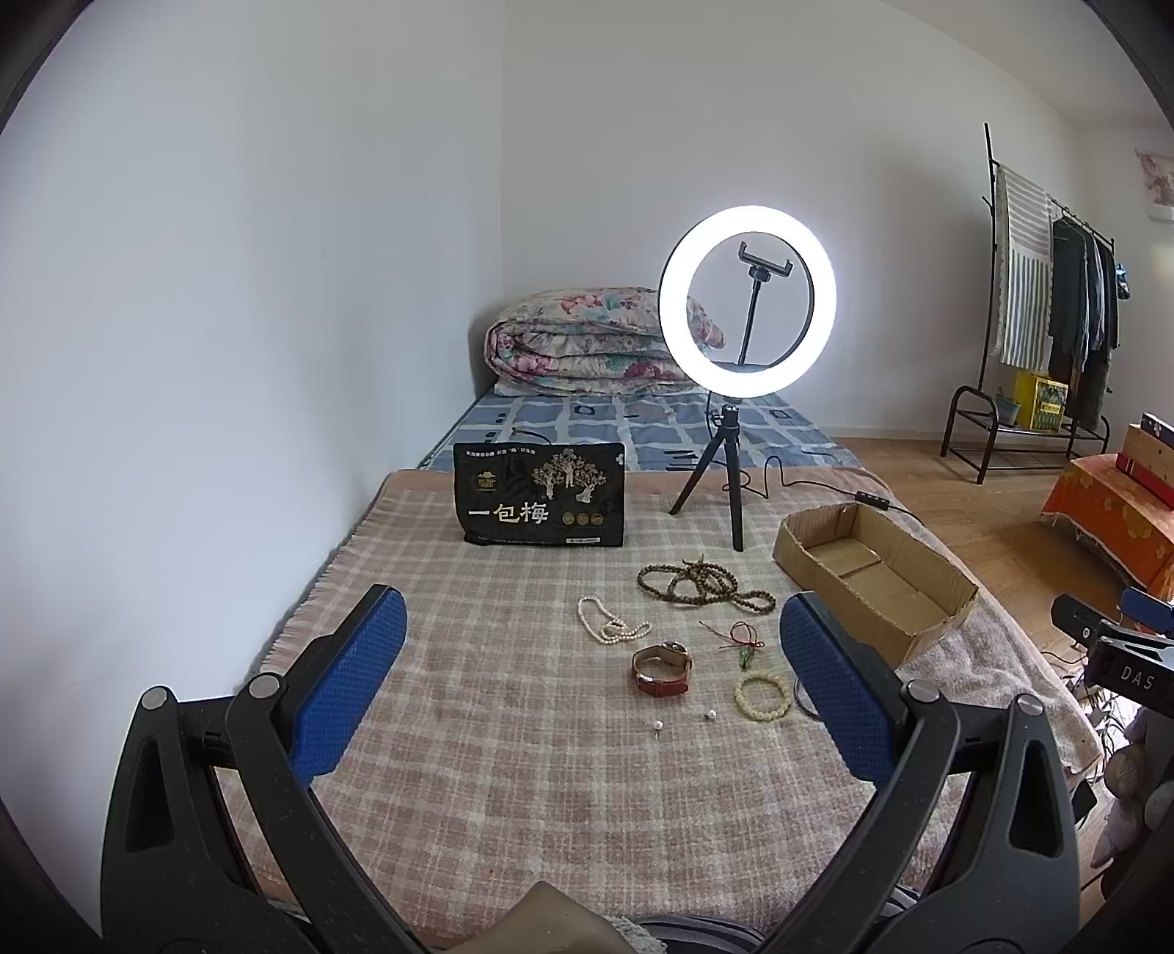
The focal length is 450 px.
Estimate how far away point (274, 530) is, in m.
0.457
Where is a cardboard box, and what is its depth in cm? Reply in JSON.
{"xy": [890, 591], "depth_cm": 48.3}
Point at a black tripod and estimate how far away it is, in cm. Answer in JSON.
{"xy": [760, 269], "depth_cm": 49.6}
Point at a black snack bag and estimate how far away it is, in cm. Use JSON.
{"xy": [548, 494], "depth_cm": 61.4}
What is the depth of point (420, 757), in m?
0.315
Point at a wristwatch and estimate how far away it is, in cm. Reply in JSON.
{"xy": [670, 654], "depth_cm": 42.2}
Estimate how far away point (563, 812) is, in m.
0.278
